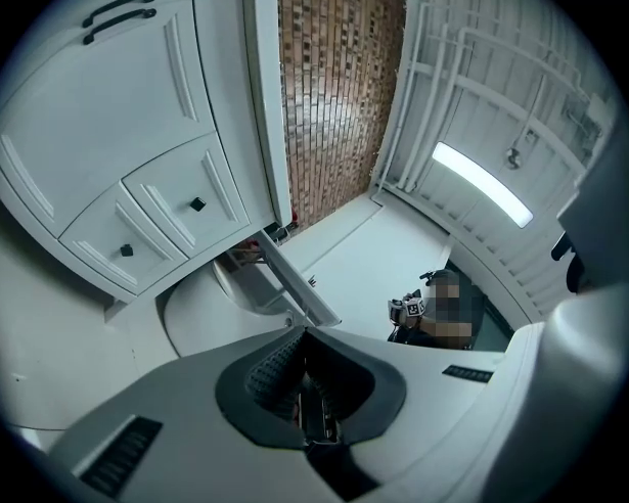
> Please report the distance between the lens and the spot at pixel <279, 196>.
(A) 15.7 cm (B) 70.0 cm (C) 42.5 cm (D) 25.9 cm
C
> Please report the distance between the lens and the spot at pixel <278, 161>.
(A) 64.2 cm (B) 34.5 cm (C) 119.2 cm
B
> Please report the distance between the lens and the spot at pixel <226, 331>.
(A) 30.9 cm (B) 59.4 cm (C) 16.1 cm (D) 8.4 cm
B
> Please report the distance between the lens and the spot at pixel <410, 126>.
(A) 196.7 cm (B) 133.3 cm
B
